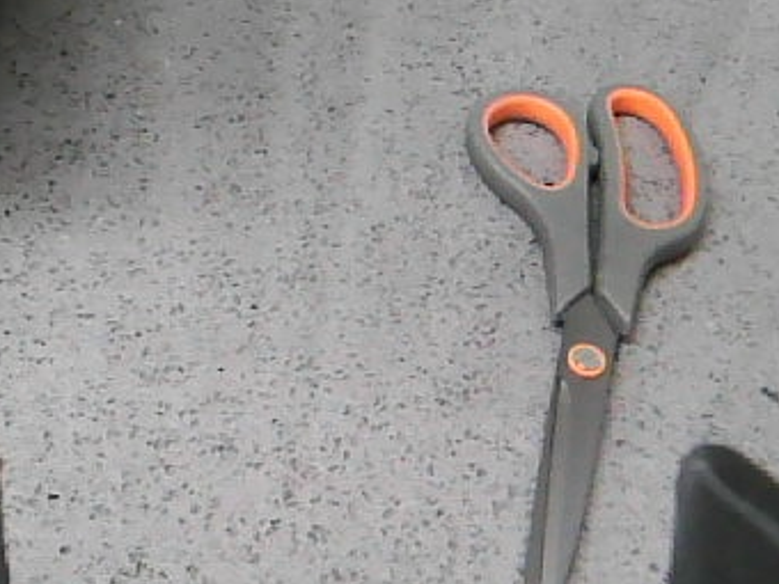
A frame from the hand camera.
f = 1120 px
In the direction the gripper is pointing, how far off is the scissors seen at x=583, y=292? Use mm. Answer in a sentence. Moving straight along its axis, the tool tip reaches the level of the scissors seen at x=583, y=292 after 199 mm.
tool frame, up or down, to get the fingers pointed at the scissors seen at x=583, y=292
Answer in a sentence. For pointing at the scissors seen at x=583, y=292, the required vertical shift in the gripper frame is down.
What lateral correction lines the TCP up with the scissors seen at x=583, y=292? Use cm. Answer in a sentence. Compared with the fingertips, the scissors seen at x=583, y=292 sits off to the side by 6.9 cm right.
